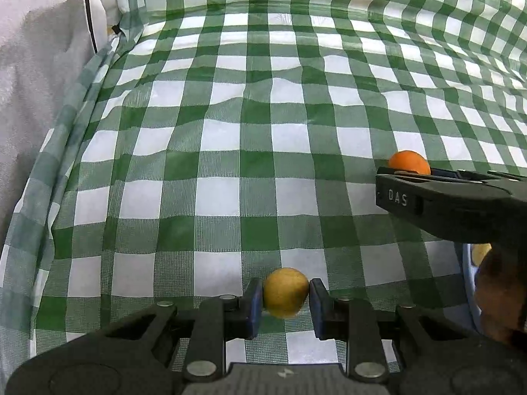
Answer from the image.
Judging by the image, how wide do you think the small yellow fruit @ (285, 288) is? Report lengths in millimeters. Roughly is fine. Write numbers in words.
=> twenty-two millimetres
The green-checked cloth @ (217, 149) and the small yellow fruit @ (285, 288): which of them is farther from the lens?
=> the green-checked cloth
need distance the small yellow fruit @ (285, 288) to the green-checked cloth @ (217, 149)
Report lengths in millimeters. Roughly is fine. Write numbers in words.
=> one hundred forty-one millimetres
